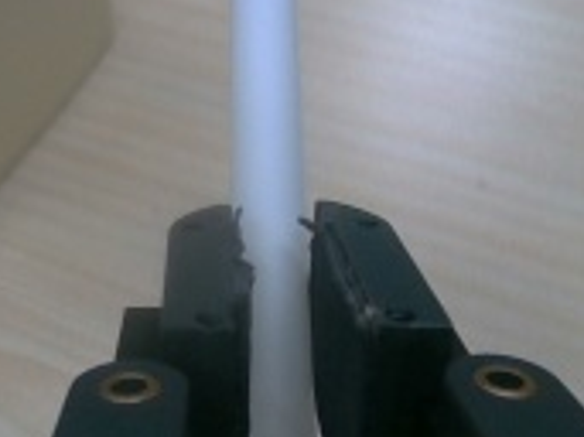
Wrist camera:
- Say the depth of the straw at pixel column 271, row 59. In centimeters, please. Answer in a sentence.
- The camera sees the straw at pixel column 271, row 59 at a depth of 12.6 cm.
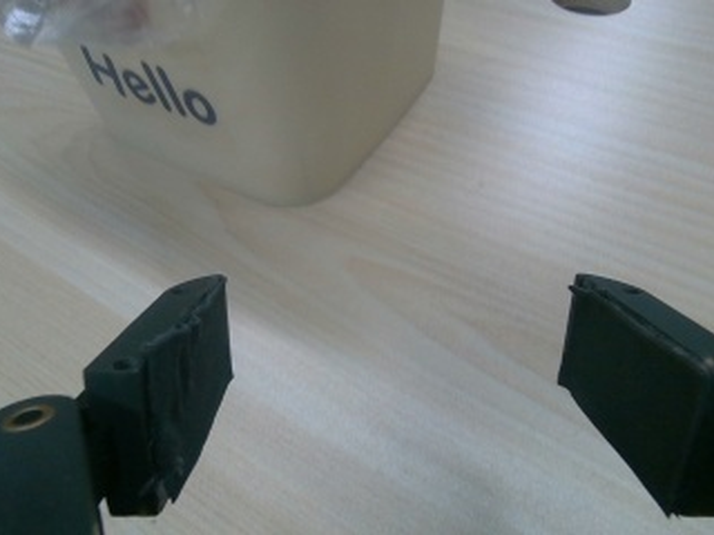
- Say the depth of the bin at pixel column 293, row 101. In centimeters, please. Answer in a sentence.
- The camera sees the bin at pixel column 293, row 101 at a depth of 17.0 cm.
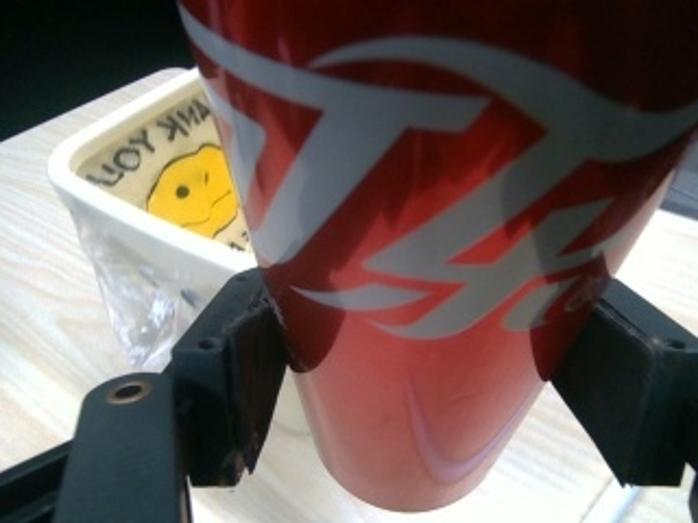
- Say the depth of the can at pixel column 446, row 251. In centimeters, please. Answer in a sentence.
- The camera sees the can at pixel column 446, row 251 at a depth of 5.3 cm.
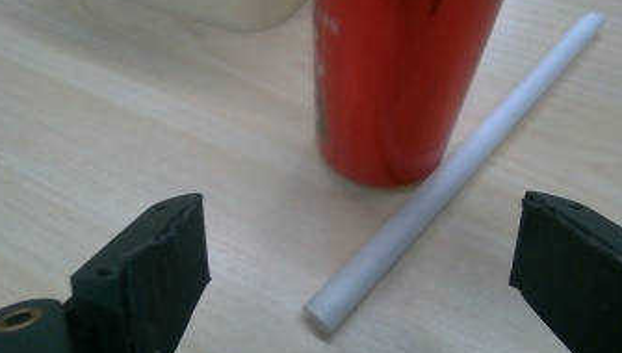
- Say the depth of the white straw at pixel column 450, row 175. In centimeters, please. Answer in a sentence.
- The camera sees the white straw at pixel column 450, row 175 at a depth of 16.6 cm.
